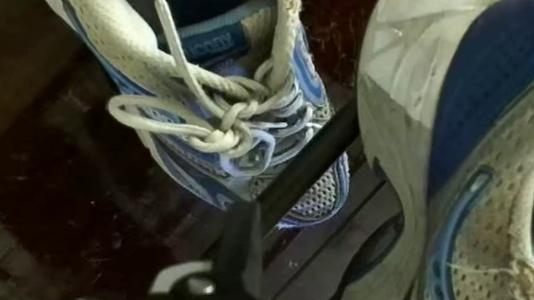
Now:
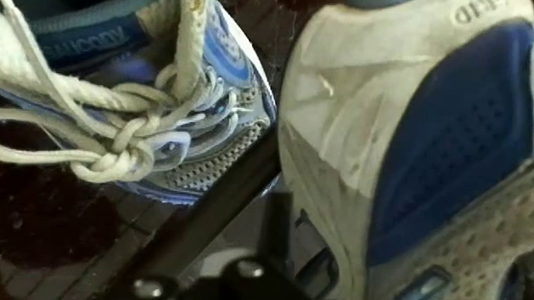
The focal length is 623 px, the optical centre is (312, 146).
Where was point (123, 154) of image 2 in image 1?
[228, 132]
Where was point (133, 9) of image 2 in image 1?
[239, 19]
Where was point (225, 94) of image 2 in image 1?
[304, 106]
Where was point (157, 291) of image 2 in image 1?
on the gripper
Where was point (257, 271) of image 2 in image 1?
on the gripper
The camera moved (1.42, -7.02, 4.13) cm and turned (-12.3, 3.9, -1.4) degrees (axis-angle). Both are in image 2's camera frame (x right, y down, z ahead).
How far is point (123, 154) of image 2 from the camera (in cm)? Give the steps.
Same point in image 1: (228, 132)
Lens distortion: small
Corrected for the turn = (228, 132) rotated by (12.3, -3.9, 1.4) degrees = (183, -8)
Disparity in y = -8 − 154 = -162 px
Pixels from centre = -8 − 146 = -154 px
Depth = (focal length × move down − pixels from centre × move ahead) / disparity = (623 × (-7.02) − (-154) × 4.13) / (-162) = (-4373.46 − (-636.02)) / (-162) = -3737.44 / (-162) = 23.1 cm
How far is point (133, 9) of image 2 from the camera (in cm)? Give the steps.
Same point in image 1: (239, 19)
Lens distortion: small
Corrected for the turn = (239, 19) rotated by (12.3, -3.9, 1.4) degrees = (194, -134)
Disparity in y = -134 − 9 = -143 px
Pixels from centre = -134 − 146 = -280 px
Depth = (focal length × move down − pixels from centre × move ahead) / disparity = (623 × (-7.02) − (-280) × 4.13) / (-143) = (-4373.46 − (-1156.4)) / (-143) = -3217.06 / (-143) = 22.5 cm
